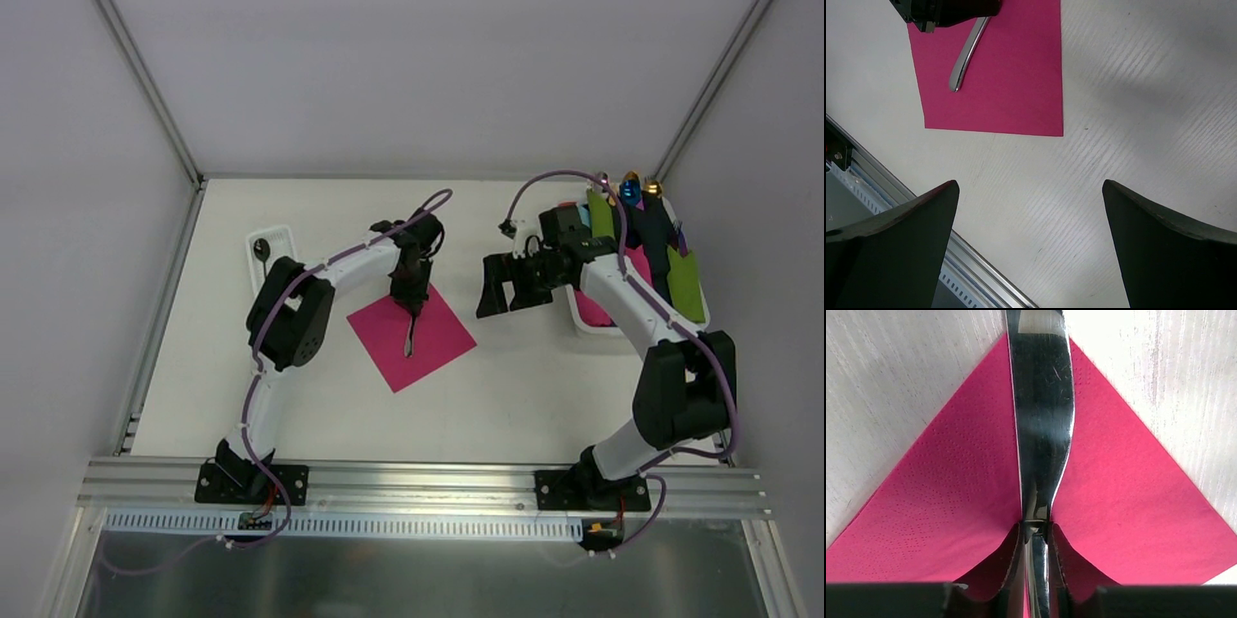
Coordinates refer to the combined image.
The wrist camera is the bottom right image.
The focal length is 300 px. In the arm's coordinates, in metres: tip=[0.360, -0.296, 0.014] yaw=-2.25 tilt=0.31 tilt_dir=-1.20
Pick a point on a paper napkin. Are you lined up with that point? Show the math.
Paper napkin: at (940, 497)
Where the gripper would land: (1037, 529)
Error right in the picture ≈ -0.042 m
Error up in the picture ≈ 0.024 m
Picture right, in the arm's axes = (cos(yaw), sin(yaw)) = (cos(-2.25), sin(-2.25)) = (-0.628, -0.778)
Picture up, in the arm's axes = (-sin(yaw), cos(yaw)) = (0.778, -0.628)
Move = error right × picture right + error up × picture up = -0.042 × (-0.628, -0.778) + 0.024 × (0.778, -0.628) = (0.045, 0.018) m
New position = tip + move = (0.360, -0.296) + (0.045, 0.018) = (0.405, -0.278) m
Distance to move = √(0.045² + 0.018²) = 0.048 m
Lined up (within 0.02 m)? 0.048 ≥ 0.02, so no
